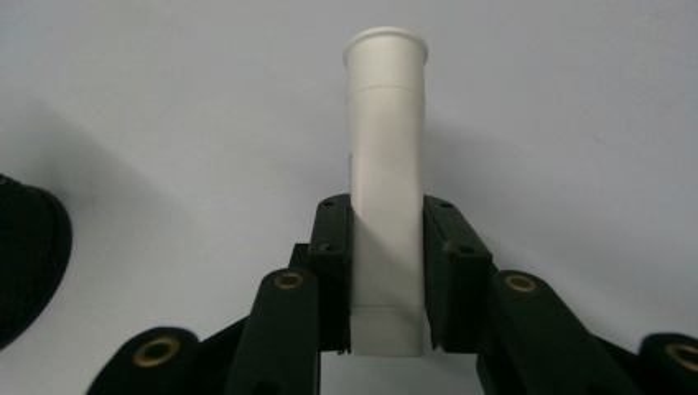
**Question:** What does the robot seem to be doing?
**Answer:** It seems to be gripping a white tube-like object, either to pick it up or to put it down.

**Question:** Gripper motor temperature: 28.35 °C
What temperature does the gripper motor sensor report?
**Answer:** The gripper motor sensor reports 28.35 °C.

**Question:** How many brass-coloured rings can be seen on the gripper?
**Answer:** Four rings

**Question:** Of point 583,111 and point 677,249, which lies nearer to the camera? Answer in JSON.
**Answer:** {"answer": "point 677,249"}

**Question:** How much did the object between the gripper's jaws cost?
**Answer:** The photo can't show what it cost, so I can't tell.

